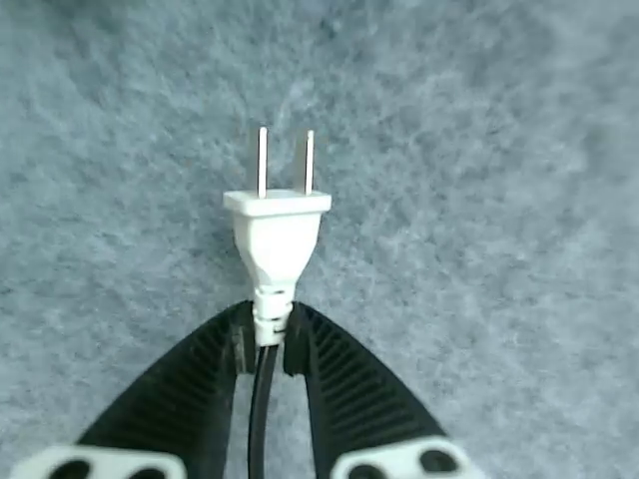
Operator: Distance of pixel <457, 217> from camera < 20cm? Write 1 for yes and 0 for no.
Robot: 1
